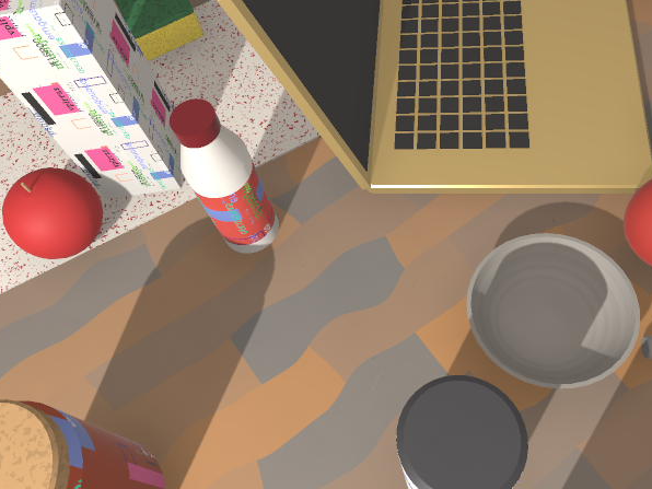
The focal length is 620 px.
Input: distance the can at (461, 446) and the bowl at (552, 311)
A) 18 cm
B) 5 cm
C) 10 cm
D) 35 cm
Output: A
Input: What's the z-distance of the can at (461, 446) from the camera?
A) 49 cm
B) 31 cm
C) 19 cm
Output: B
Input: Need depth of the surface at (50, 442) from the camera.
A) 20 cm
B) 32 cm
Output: B
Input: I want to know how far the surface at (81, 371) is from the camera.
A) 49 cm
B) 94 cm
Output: A
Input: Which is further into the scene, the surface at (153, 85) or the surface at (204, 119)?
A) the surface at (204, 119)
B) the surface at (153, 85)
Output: B
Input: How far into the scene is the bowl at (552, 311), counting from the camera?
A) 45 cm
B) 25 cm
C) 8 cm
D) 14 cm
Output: A
